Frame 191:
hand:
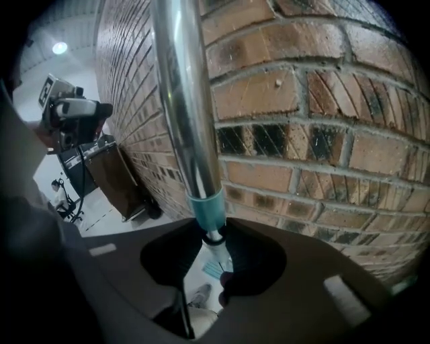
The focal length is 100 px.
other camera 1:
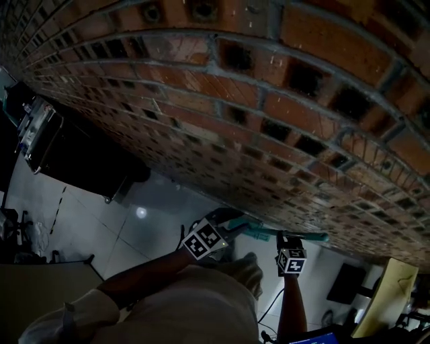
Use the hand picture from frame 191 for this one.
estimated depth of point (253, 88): 4.1 inches
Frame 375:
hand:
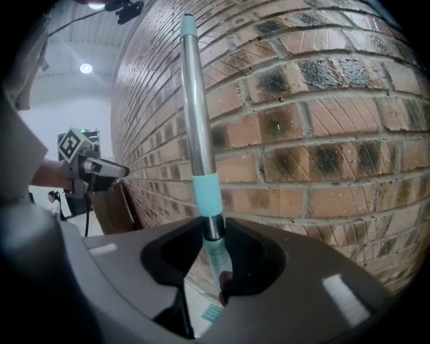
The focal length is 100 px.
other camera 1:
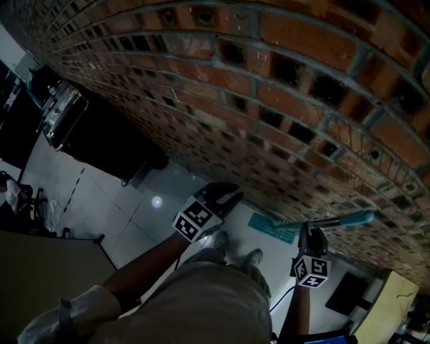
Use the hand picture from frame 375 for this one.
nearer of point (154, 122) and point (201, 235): Point (201, 235)
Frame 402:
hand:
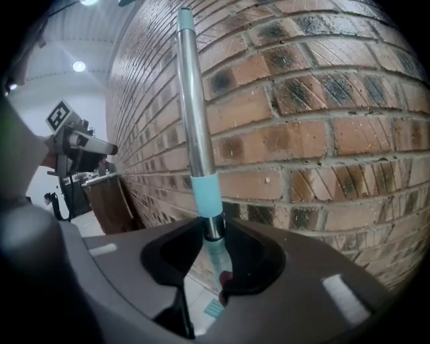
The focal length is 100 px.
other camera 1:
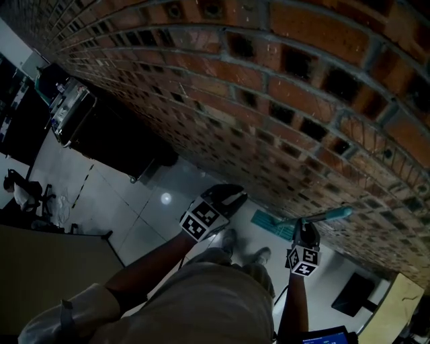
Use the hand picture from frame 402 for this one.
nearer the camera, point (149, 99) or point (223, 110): Point (223, 110)
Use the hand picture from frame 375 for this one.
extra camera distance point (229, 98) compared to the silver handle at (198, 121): 2.6 inches
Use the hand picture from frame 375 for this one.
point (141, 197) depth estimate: 25.7 inches
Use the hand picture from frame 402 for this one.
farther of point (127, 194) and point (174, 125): Point (127, 194)
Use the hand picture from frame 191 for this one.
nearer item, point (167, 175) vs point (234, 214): Point (234, 214)
